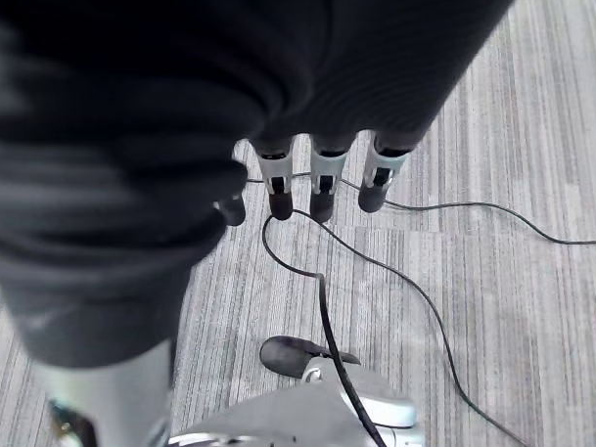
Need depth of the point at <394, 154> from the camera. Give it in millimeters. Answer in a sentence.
The point at <394, 154> sits about 165 mm away.
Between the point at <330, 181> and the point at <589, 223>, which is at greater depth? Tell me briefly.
The point at <589, 223>.
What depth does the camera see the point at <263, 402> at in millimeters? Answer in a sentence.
I'd estimate 298 mm.
